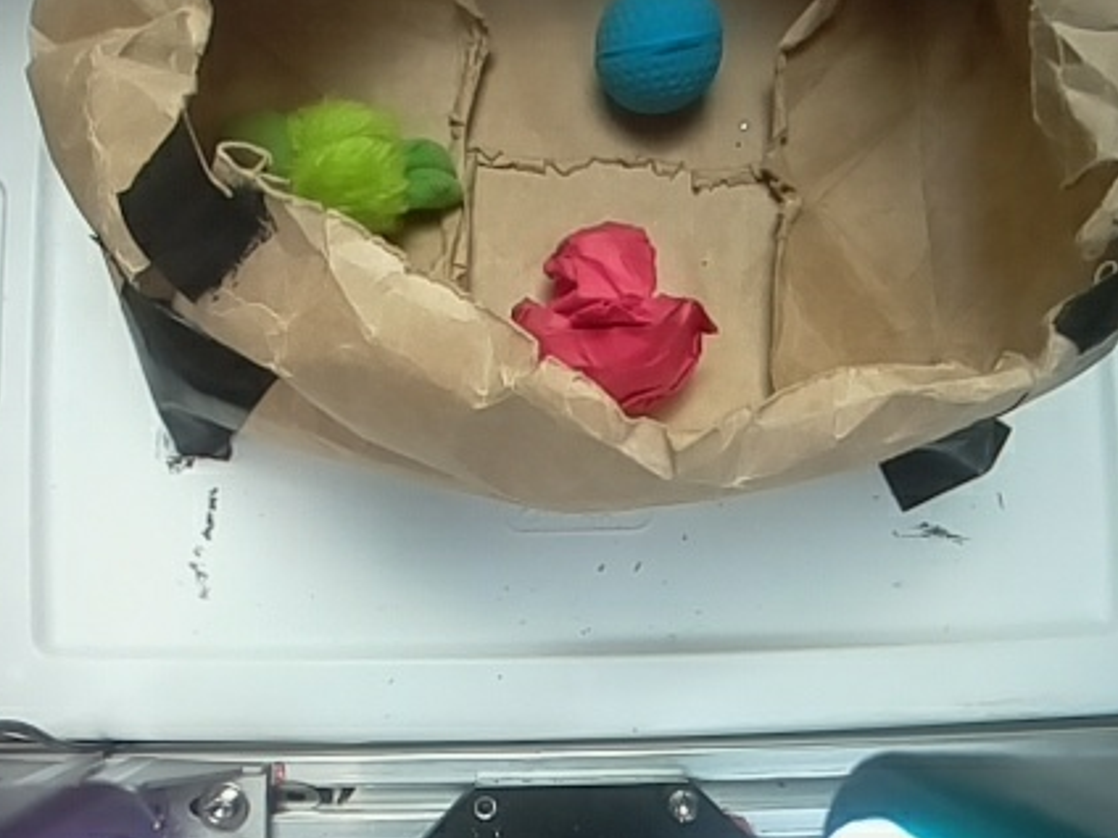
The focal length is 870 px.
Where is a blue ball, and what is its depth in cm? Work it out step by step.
Position in the image: (660, 46)
Edges: (597, 46), (721, 46)
Size in the image = 721 - 597 = 124 px
Actual size ~ 3.9 cm
Depth = focal length * actual size / size in the image = 870 * 3.9 / 124 = 27.4 cm
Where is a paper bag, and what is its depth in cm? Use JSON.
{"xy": [460, 425], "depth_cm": 17.5}
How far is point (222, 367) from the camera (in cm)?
23.3
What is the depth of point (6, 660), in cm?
28.6
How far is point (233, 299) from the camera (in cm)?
18.1
